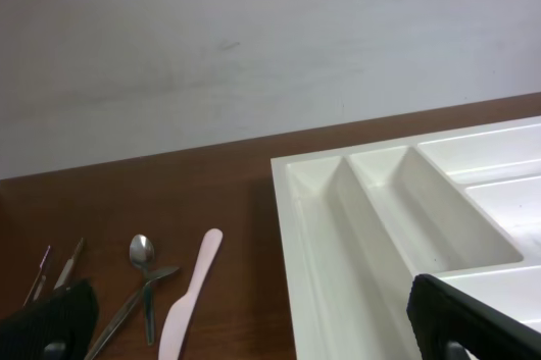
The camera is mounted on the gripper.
With respect to the tray @ (450, 205), what is the relative position of the pink knife @ (178, 318) along the camera's left/right, up/down and forward/back axes?
=> Left by 26.9 cm, then down by 10.0 cm, then back by 3.4 cm.
To reach the pink knife @ (178, 318), which vertical direction in the picture must the spoon @ (142, 248) travel?
=> Down.
The spoon @ (142, 248) is the destination. Which way should the tray @ (450, 205) be pushed: left or right?
=> Left.
